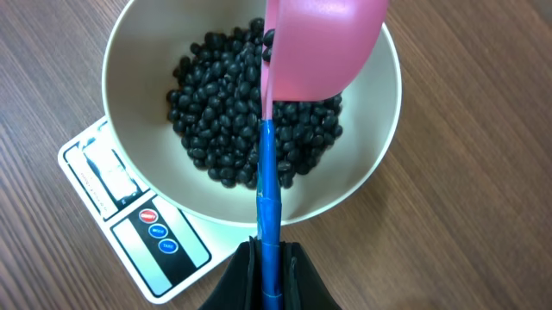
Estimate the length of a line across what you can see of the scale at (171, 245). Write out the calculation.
True size: about 15.2 cm
Opposite edges: (95, 123), (207, 272)
Apparent size = sqrt((207 - 95)^2 + (272 - 123)^2) = 186 px
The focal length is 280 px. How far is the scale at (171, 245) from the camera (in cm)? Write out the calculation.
Depth = focal length * true size / apparent size = 280 * 15.2 / 186 = 22.9 cm
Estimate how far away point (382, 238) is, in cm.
25.0
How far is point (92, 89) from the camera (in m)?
0.25
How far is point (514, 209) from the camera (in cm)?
26.2
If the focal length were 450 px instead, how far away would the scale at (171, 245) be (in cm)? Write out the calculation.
Depth = focal length * true size / apparent size = 450 * 15.2 / 186 = 36.8 cm
